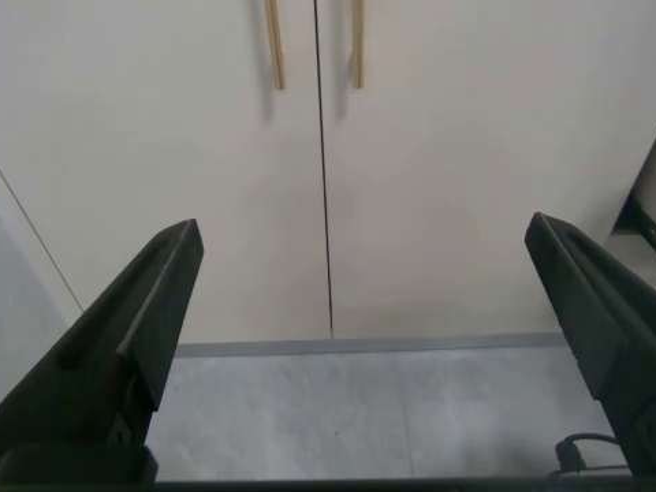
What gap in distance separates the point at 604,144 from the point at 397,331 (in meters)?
0.413

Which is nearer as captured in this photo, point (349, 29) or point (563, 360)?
point (349, 29)

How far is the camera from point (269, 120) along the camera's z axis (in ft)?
1.652

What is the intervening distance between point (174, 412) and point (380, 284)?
434 mm

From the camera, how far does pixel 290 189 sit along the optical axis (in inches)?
22.16

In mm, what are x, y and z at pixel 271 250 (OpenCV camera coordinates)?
(-79, 7, 629)

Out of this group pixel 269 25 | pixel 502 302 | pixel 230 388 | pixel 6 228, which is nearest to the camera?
pixel 269 25

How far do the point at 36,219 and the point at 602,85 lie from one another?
2.329ft

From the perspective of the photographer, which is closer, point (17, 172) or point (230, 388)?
point (17, 172)

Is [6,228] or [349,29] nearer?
[349,29]

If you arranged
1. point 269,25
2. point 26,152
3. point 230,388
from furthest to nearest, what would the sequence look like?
point 230,388, point 26,152, point 269,25

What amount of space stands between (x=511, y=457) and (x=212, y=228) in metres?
0.583

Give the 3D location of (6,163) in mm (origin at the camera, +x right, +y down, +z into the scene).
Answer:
(-386, -99, 531)

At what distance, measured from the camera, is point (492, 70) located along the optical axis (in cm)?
46.9

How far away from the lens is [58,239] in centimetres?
60.5

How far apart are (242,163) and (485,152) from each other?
295 mm

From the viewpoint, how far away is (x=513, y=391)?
2.542 ft

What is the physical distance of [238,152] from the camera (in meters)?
0.529

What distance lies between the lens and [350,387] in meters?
0.795

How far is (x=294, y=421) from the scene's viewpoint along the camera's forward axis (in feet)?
2.472

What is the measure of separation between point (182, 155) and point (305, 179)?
150 millimetres

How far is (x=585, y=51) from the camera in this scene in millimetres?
456

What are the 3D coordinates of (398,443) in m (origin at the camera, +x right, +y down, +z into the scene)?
(0.117, 0.325, 0.718)
